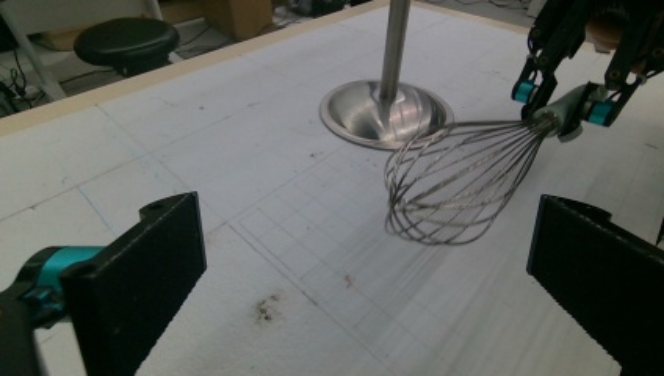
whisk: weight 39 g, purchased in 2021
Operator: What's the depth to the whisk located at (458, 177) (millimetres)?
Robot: 305 mm
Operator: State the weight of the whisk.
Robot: The whisk weighs 39 g.
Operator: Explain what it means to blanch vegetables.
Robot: Blanching means boiling vegetables briefly and then cooling them quickly in ice water.
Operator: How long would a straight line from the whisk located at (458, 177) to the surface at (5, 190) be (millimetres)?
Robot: 385 mm
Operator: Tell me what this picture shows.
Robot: A robot gripper holds a wire whisk over a white table, near a metal pole with a round, shiny base, while another gripper's black jaws frame the foreground.
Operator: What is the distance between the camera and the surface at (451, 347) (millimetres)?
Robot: 196 mm
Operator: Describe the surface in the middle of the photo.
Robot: It is a white tabletop with faint drawn lines and some dark smudges.
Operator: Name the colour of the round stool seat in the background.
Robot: The stool seat is black.
